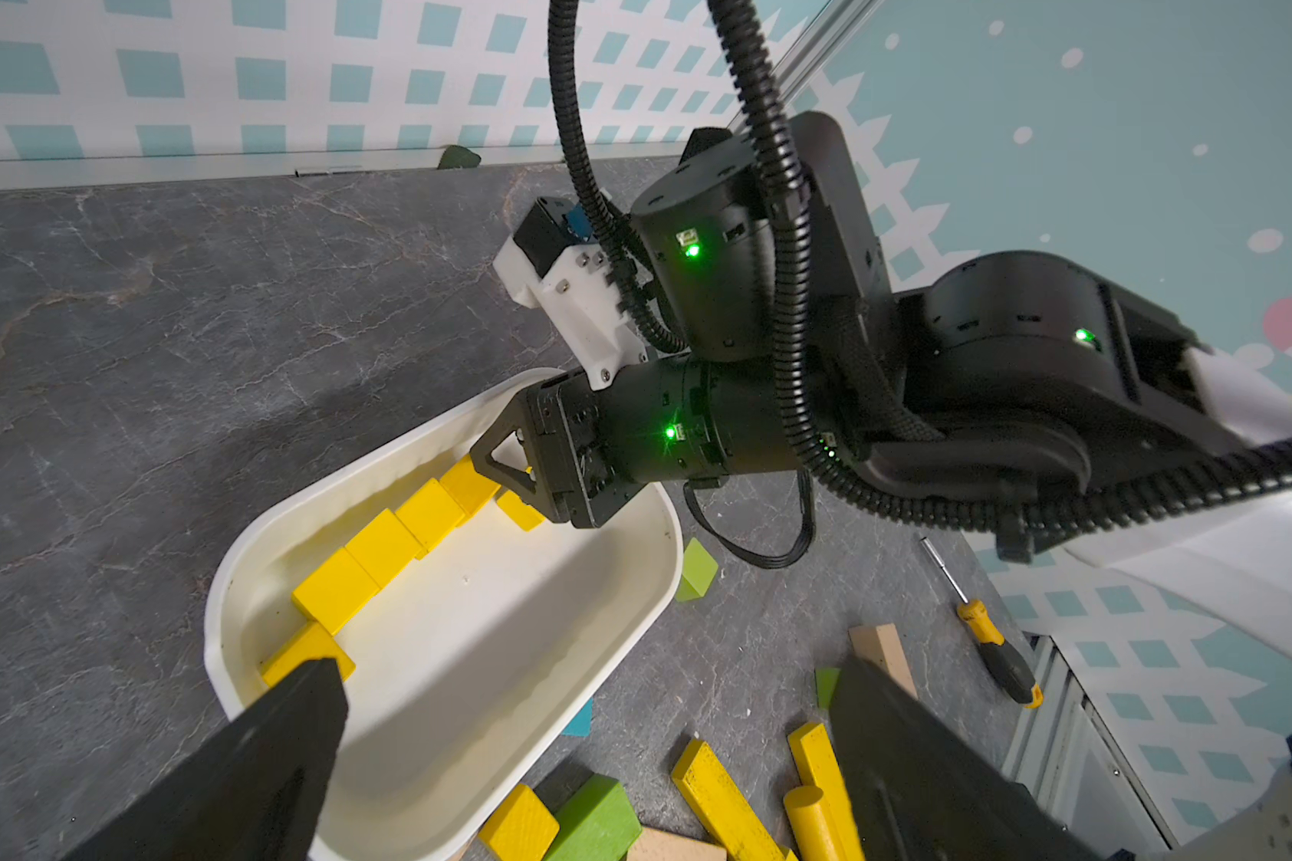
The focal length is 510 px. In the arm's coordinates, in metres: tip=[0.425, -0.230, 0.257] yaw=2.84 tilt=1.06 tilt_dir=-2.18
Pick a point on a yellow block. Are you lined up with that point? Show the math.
Yellow block: pixel (517, 830)
Where the gripper would land if it went straight down: (376, 702)
Gap right in the picture ≈ 0.076 m
Gap up in the picture ≈ -0.055 m
Picture right, in the arm's axes = (cos(yaw), sin(yaw)) = (cos(2.84), sin(2.84)) = (-0.955, 0.297)
Picture up, in the arm's axes = (-sin(yaw), cos(yaw)) = (-0.297, -0.955)
Move = gap right * picture right + gap up * picture up = 0.076 * (-0.955, 0.297) + (-0.055) * (-0.297, -0.955) = (-0.056, 0.075) m
New position = tip + move = (0.425, -0.230) + (-0.056, 0.075) = (0.369, -0.155) m
Distance to move = sqrt((-0.056)^2 + 0.075^2) = 0.094 m
Lined up (within 0.02 m)? 0.094 >= 0.02, so no
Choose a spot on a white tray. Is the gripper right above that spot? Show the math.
White tray: pixel (497, 632)
Where the gripper would land if it went straight down: (376, 702)
Gap right in the picture ≈ 0.065 m
Gap up in the picture ≈ 0.036 m
Picture right, in the arm's axes = (cos(yaw), sin(yaw)) = (cos(2.84), sin(2.84)) = (-0.955, 0.297)
Picture up, in the arm's axes = (-sin(yaw), cos(yaw)) = (-0.297, -0.955)
Move = gap right * picture right + gap up * picture up = 0.065 * (-0.955, 0.297) + 0.036 * (-0.297, -0.955) = (-0.073, -0.015) m
New position = tip + move = (0.425, -0.230) + (-0.073, -0.015) = (0.352, -0.245) m
Distance to move = sqrt((-0.073)^2 + (-0.015)^2) = 0.075 m
Lined up (within 0.02 m)? 0.075 >= 0.02, so no
